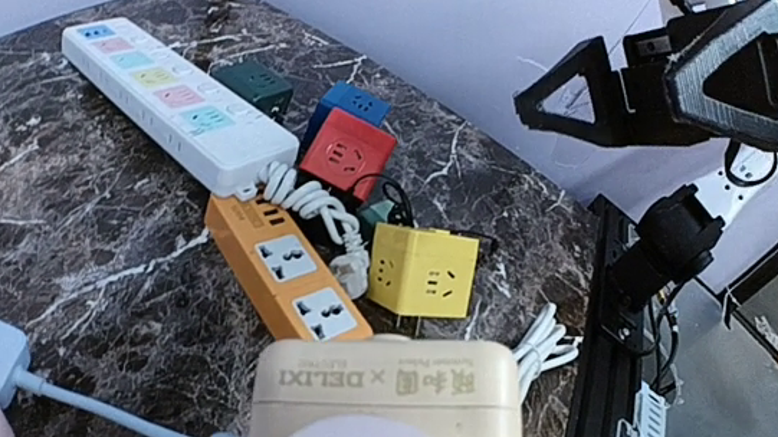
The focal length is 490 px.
is the plug at (422, 273) thinner than 150 mm across
Yes or no?

Yes.

How much distance lies between the plug at (422, 273) and the white power strip at (210, 130), point to point (millimetres)?

189 mm.

Where along the depth axis is the plug at (422, 273), counting from the camera (millimetres)?

330 mm.

